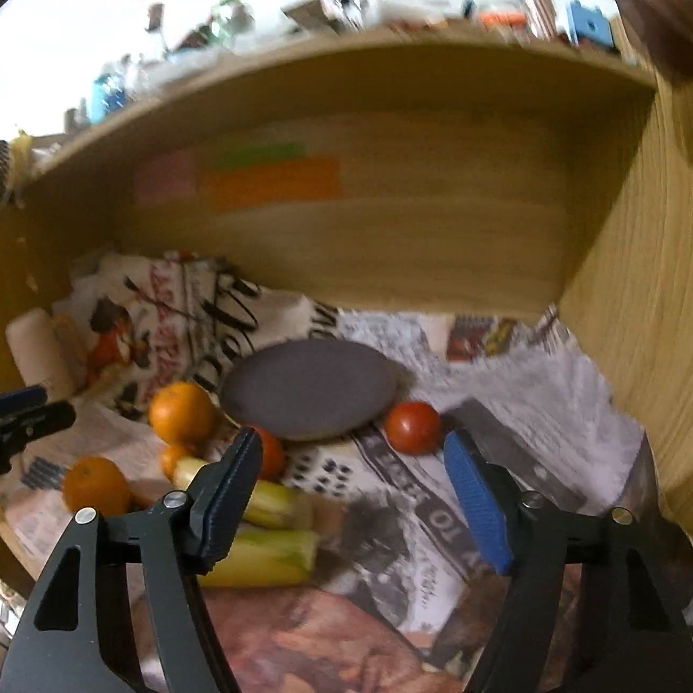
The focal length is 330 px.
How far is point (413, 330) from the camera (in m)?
0.47
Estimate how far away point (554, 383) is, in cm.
36.1
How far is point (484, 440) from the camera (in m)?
0.28
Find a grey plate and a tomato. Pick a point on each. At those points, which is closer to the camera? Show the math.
Grey plate: at (312, 388), depth ~ 36.8 cm
Tomato: at (412, 427), depth ~ 27.0 cm
Comparison: 27.0 < 36.8
Closer to the camera: tomato
